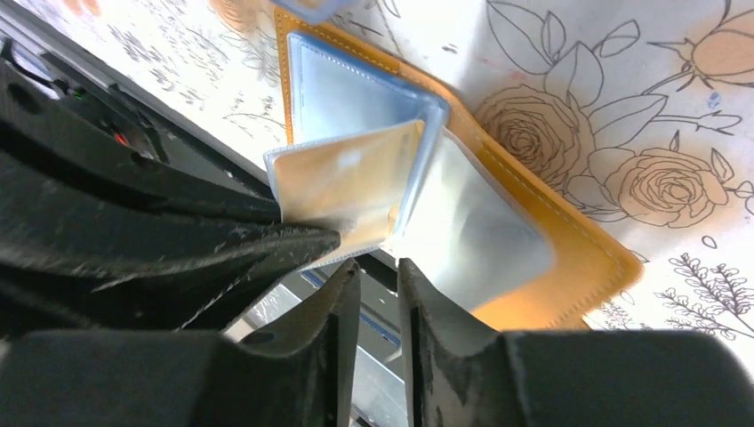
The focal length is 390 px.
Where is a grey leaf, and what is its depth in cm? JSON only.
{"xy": [621, 117], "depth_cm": 10.4}
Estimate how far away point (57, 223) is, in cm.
7.8
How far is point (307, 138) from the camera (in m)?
0.188
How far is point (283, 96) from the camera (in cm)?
19.4
